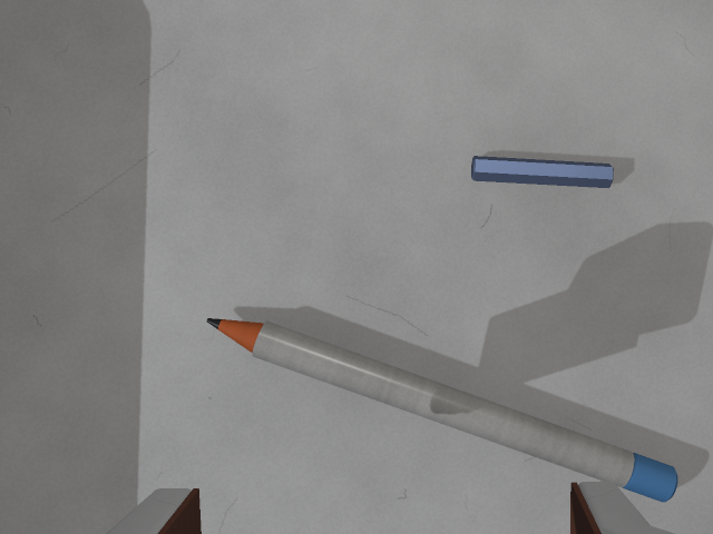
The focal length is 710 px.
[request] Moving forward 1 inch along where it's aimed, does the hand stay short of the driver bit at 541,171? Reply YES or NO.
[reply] YES.
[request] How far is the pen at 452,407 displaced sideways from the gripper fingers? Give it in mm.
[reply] 14 millimetres right.
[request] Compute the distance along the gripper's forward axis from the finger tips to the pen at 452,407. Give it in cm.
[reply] Around 5.2 centimetres.
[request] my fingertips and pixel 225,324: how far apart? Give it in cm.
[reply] Around 7.8 centimetres.
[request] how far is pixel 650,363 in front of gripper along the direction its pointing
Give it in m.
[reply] Around 0.069 metres.
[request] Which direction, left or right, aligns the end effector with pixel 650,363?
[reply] Right.
